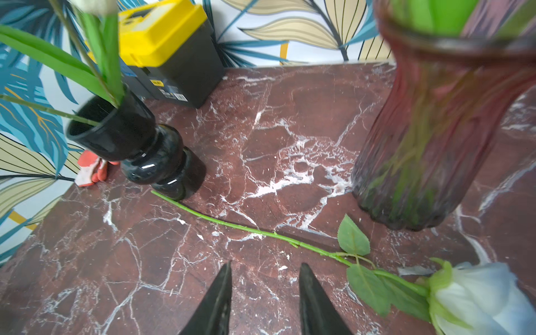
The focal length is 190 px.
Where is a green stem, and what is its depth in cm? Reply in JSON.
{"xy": [294, 242], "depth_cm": 25.7}
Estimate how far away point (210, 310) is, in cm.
6.6
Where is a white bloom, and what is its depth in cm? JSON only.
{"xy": [477, 292], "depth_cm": 14.0}
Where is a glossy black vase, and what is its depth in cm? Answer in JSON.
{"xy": [127, 138], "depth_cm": 25.0}
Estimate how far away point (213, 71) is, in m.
0.498
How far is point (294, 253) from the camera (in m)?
0.252
